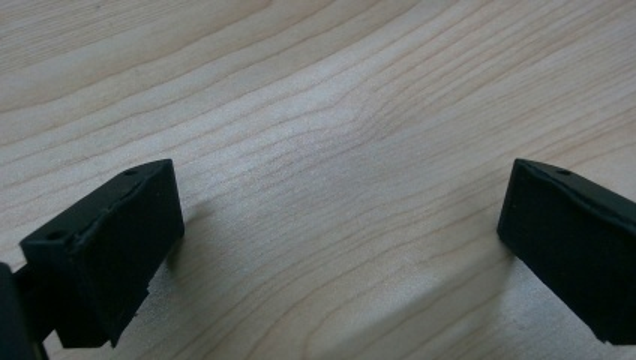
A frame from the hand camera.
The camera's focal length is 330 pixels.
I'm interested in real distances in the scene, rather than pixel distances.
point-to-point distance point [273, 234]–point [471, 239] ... 2.3 in
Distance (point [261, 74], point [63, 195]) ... 3.0 in
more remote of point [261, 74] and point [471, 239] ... point [261, 74]
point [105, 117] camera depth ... 4.4 in
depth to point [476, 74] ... 4.7 in
